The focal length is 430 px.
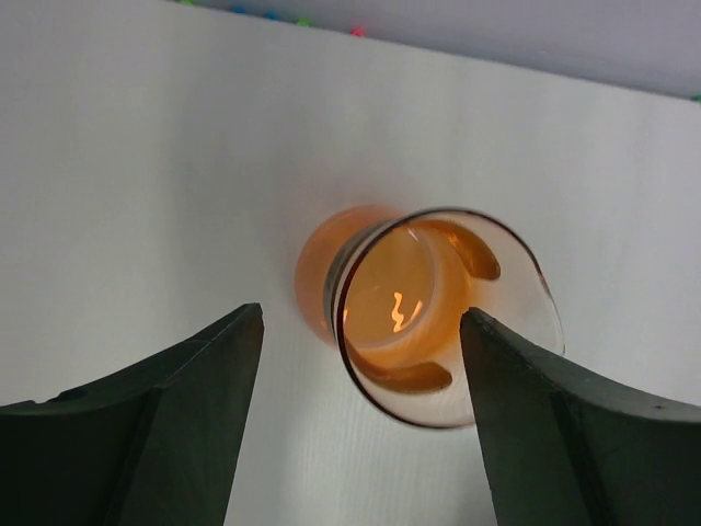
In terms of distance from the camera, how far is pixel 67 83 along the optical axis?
0.733 ft

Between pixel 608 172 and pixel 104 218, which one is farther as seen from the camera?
pixel 608 172

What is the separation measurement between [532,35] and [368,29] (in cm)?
9.5

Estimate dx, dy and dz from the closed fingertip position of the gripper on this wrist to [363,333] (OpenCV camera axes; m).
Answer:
(0.003, 0.020, 0.090)

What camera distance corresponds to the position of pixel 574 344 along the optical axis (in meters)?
0.28

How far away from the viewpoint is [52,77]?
0.22 metres

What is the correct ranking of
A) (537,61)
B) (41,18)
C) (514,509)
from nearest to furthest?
(514,509)
(41,18)
(537,61)

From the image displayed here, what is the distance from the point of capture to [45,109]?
8.76 inches

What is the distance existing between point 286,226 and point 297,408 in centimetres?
10.8

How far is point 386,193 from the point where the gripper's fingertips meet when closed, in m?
0.12

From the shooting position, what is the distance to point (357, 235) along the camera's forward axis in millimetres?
238

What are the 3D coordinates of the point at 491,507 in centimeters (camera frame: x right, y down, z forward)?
(9.0, 16.2, 28.1)

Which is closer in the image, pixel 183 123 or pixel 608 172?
pixel 183 123

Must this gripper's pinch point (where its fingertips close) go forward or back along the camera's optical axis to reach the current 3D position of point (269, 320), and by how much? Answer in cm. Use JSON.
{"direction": "forward", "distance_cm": 10.0}

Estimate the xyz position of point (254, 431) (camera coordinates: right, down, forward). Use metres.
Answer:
(-0.060, 0.099, 0.252)

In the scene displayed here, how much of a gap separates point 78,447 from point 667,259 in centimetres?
34.5

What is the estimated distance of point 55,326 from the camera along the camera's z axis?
0.23 metres

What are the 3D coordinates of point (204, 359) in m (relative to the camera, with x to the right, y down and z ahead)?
(-0.035, 0.022, 0.098)

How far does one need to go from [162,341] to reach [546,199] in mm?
248

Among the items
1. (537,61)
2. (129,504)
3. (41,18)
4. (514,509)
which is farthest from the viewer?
(537,61)

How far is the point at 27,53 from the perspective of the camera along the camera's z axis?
0.720ft

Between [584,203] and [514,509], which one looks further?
[584,203]

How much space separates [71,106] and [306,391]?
7.98 inches

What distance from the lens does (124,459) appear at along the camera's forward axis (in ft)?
0.21

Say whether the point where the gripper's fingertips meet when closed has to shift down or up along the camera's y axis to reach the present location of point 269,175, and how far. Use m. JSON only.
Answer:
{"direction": "up", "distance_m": 0.069}

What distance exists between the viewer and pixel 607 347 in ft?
0.94

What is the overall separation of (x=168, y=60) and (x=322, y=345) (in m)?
0.18
